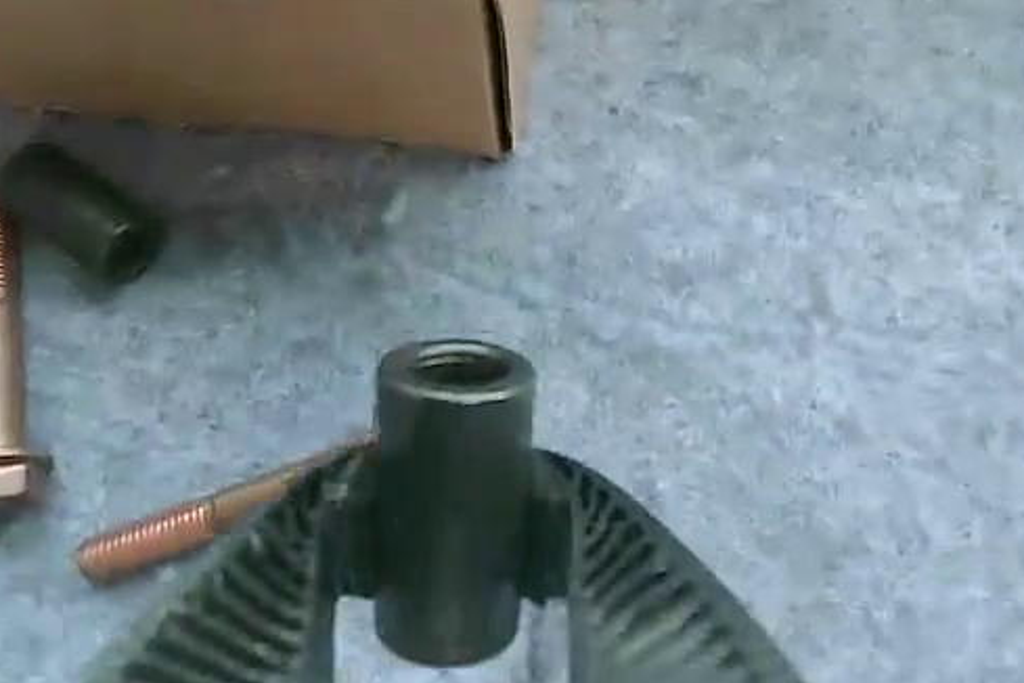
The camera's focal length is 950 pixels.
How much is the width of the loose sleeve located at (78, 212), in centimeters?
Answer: 1.9 centimeters
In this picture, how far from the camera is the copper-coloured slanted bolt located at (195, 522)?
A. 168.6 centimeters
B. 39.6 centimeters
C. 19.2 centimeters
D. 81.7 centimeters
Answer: C.
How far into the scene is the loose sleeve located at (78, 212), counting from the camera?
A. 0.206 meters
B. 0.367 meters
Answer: A.
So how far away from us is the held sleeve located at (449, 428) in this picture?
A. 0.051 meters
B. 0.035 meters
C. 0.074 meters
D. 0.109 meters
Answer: D.
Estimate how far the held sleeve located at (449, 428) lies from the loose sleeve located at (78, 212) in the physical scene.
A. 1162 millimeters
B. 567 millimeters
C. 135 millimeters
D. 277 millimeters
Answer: C.
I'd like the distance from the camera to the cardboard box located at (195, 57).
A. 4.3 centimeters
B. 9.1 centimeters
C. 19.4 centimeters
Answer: C.
